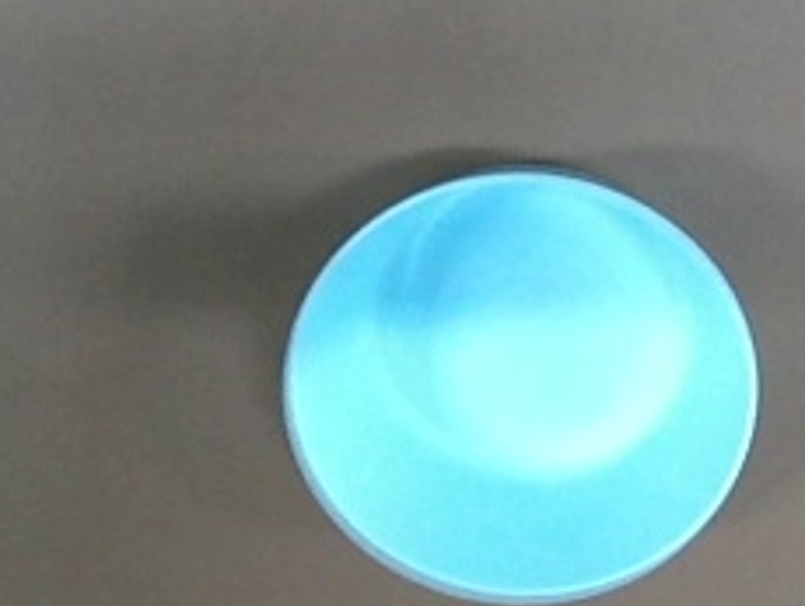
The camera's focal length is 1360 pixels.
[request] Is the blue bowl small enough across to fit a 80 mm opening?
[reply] no
